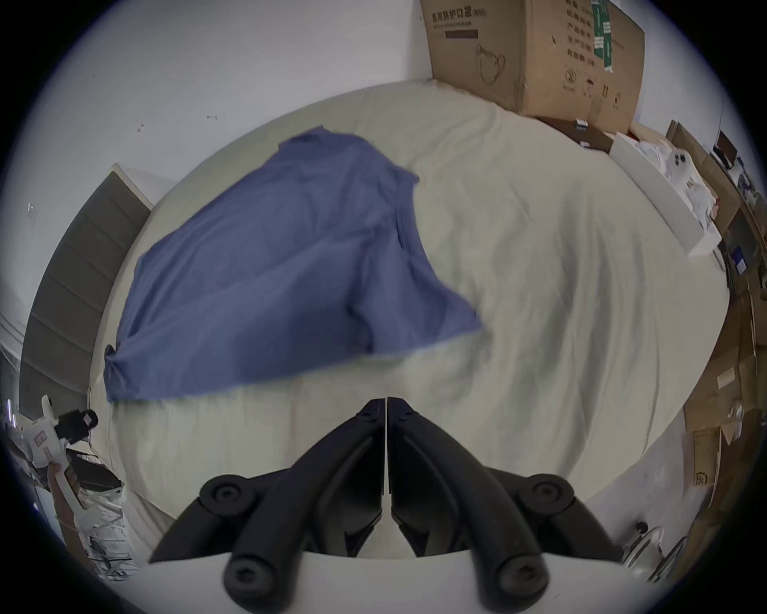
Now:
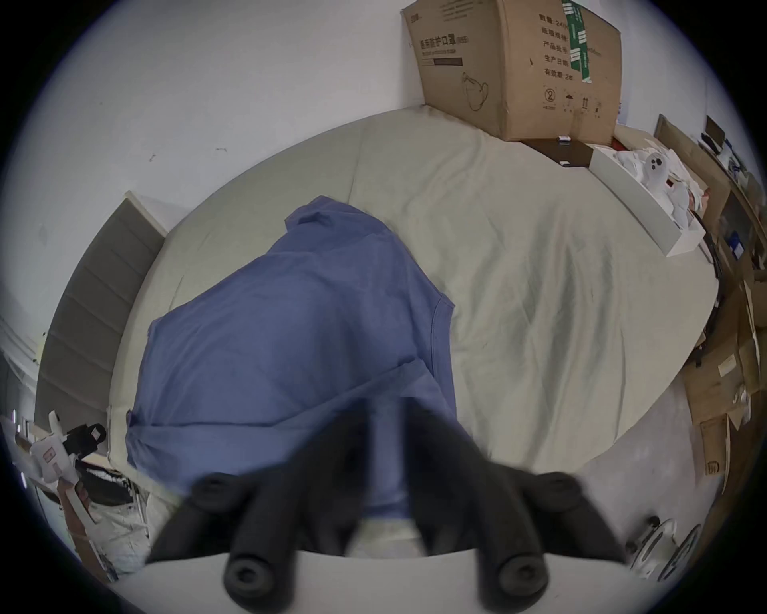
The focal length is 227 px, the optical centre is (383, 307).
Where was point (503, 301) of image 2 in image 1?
[534, 280]
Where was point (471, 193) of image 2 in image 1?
[487, 158]
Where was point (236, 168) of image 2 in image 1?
[227, 136]
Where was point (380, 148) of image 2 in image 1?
[383, 112]
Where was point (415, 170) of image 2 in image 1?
[422, 132]
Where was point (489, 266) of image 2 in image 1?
[514, 236]
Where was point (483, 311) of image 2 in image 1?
[511, 291]
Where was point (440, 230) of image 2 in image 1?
[454, 191]
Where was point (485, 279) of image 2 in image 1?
[512, 251]
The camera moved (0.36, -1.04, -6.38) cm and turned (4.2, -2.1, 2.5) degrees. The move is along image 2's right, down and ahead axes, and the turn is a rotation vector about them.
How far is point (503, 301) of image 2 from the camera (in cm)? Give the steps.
Match in image 1: (534, 280)
Lens distortion: too large to triangulate
Depth ≈ 22.9 cm
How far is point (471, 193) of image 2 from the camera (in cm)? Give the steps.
Match in image 1: (487, 158)
Lens distortion: too large to triangulate
Depth ≈ 32.7 cm
